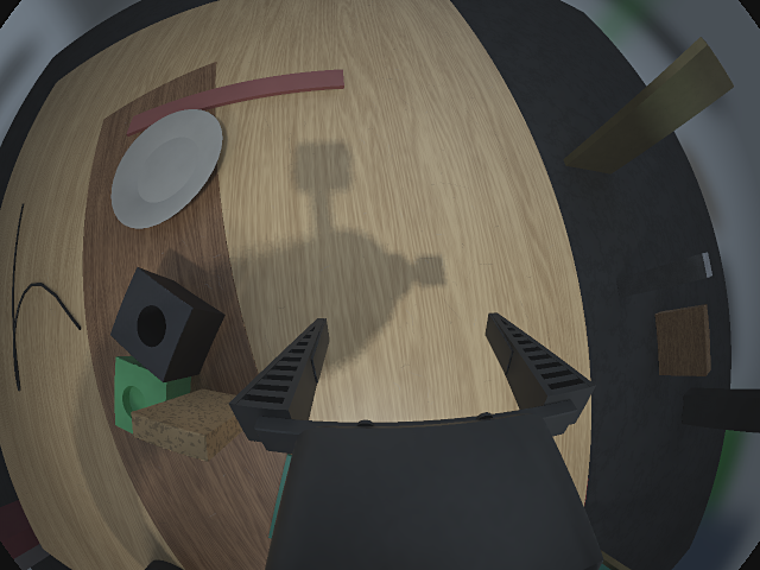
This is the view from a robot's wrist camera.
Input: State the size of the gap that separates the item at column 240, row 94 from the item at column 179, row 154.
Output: About 1.2 cm
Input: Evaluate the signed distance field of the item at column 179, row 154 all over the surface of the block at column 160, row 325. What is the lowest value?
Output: About 5.3 cm
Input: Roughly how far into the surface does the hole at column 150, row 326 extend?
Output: About 3.5 cm
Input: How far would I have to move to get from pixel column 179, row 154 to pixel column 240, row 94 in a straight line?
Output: About 9.8 cm
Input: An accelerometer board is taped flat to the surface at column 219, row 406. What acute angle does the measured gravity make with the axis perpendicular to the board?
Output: About 90°
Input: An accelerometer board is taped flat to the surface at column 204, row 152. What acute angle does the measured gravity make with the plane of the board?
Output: About 67°
